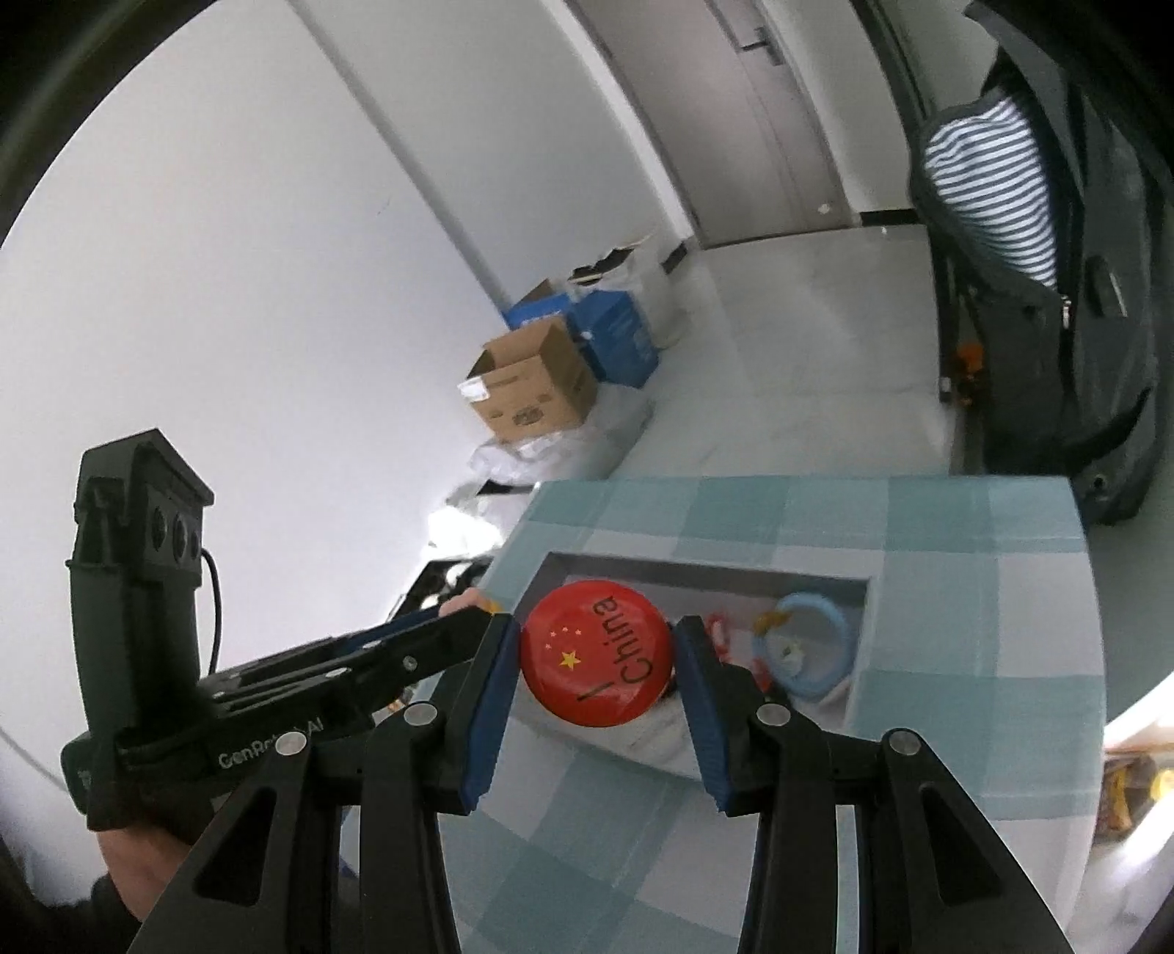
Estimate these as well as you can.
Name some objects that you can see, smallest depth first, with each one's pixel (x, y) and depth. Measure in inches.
1. light blue ring: [797, 686], 7.8 in
2. brown cardboard box: [531, 380], 39.5 in
3. white plastic bag: [470, 523], 41.0 in
4. white plastic bag: [620, 414], 44.1 in
5. blue box: [543, 301], 44.6 in
6. blue box: [608, 328], 46.9 in
7. white plastic bag: [641, 275], 50.9 in

